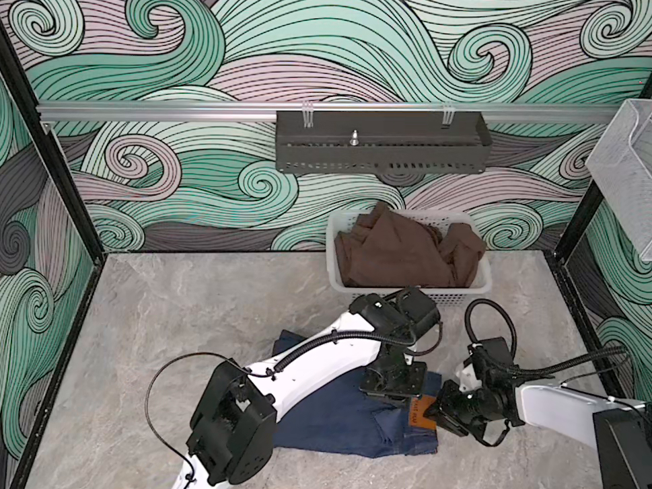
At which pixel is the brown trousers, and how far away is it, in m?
(385, 247), 1.135 m
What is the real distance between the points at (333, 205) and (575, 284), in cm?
65.7
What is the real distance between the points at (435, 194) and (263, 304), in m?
0.49
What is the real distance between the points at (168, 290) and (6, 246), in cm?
35.1
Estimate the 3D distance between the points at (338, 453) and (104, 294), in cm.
67.0
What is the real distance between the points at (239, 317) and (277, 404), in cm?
59.1
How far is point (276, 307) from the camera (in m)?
1.14
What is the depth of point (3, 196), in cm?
90.9
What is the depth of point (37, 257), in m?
1.03
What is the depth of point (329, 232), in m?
1.16
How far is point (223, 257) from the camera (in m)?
1.25
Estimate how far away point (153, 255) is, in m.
1.25
